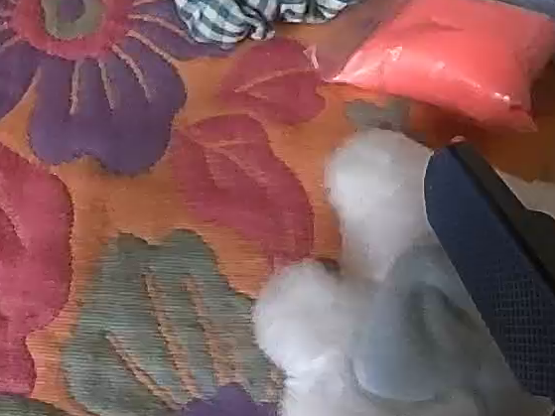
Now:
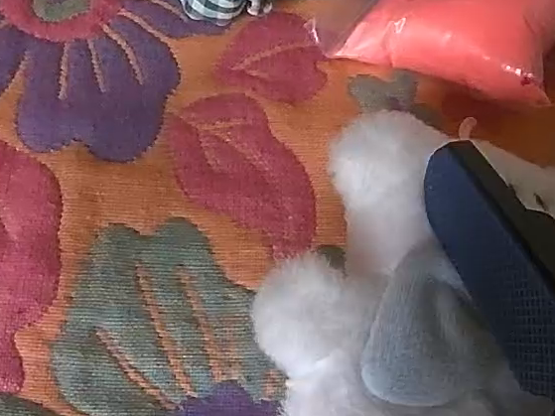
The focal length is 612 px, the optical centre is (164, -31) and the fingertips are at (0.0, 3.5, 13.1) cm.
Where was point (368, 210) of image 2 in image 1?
[361, 222]
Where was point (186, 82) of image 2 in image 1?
[192, 102]
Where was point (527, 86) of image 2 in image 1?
[514, 112]
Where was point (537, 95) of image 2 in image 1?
[523, 121]
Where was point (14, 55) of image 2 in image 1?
[26, 70]
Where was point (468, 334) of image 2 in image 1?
[453, 335]
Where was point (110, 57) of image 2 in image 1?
[119, 75]
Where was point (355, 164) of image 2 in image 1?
[350, 179]
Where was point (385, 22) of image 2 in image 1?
[381, 50]
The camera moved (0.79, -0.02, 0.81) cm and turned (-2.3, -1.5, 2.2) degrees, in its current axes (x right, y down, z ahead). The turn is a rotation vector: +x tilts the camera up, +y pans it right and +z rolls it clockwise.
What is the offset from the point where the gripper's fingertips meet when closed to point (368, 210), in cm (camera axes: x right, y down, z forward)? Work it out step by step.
In image 1: (361, 222)
Lens distortion: too large to triangulate
Estimated depth ≈ 11.2 cm
Right of the camera ≈ 4.1 cm
Down from the camera ≈ 4.9 cm
Offset = (right, down, depth) − fingertips = (4.1, 4.9, 11.2) − (0.0, 3.5, 13.1) = (4.1, 1.4, -1.9) cm
Between the fingers? maybe
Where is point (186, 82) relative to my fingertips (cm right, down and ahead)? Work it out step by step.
In image 1: (192, 102)
Lens distortion: too large to triangulate
Estimated depth ≈ 16.5 cm
Right of the camera = (x − centre x) × depth / focal length = (186 − 164) × 16.5 / 612 = 0.6 cm
Down from the camera = (y − centre y) × depth / focal length = (82 − (-31)) × 16.5 / 612 = 3.0 cm
Offset = (right, down, depth) − fingertips = (0.6, 3.0, 16.5) − (0.0, 3.5, 13.1) = (0.6, -0.5, 3.4) cm
Between the fingers? no
